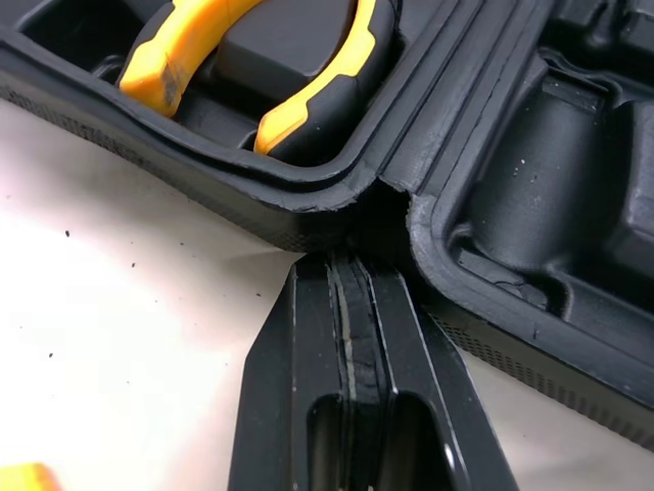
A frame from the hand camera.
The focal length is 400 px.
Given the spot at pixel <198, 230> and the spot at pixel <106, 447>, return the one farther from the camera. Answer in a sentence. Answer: It's the spot at pixel <198, 230>.
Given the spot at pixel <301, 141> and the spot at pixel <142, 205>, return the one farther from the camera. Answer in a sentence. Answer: It's the spot at pixel <142, 205>.
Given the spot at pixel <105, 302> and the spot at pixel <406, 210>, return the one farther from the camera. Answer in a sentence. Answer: It's the spot at pixel <105, 302>.
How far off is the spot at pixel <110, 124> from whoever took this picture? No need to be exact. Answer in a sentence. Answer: It's about 0.08 meters away.
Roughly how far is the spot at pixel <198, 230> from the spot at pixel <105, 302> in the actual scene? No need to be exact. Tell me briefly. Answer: Roughly 0.03 meters.
